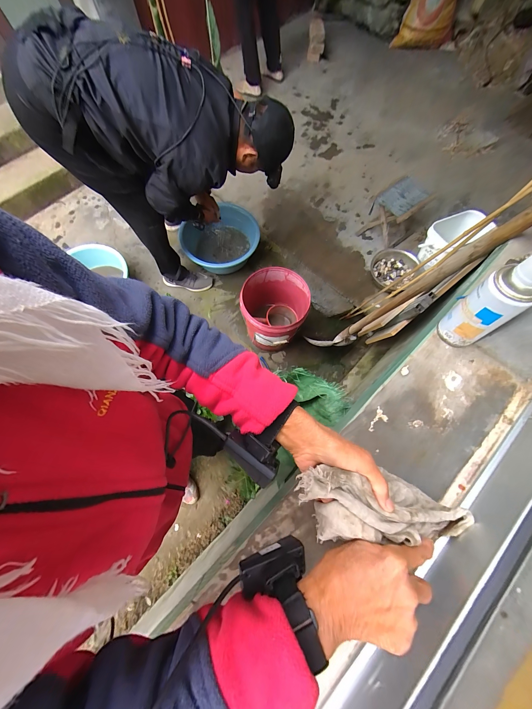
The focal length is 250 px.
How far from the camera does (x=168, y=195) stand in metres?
0.850

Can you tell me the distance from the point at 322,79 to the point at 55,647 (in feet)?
6.152

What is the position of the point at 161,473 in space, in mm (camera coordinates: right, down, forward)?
(-118, 135, 284)

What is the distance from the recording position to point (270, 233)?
1.591 meters

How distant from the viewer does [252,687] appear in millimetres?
183

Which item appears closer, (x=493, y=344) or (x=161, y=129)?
(x=493, y=344)

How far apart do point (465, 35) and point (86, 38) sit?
164.7cm

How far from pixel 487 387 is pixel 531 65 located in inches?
72.84

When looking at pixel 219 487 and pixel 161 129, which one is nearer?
pixel 161 129

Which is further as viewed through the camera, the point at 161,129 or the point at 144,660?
the point at 161,129

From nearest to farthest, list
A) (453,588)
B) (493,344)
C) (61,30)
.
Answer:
(453,588), (493,344), (61,30)

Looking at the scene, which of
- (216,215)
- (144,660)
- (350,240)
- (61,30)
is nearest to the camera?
(144,660)

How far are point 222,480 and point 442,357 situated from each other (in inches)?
43.20

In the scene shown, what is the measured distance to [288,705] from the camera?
178 mm

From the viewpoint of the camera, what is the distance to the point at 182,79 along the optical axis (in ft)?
2.077

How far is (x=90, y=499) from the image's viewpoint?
0.640 feet

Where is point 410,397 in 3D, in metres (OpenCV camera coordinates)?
(0.225, 0.067, 0.390)

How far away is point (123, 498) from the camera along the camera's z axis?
23.1 cm

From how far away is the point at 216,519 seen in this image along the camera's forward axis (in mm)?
1116

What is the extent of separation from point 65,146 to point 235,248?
84.1cm

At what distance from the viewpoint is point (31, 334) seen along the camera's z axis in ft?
0.390

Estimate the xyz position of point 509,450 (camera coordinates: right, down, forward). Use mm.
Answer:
(325, 128, 335)

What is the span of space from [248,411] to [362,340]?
1.229 metres
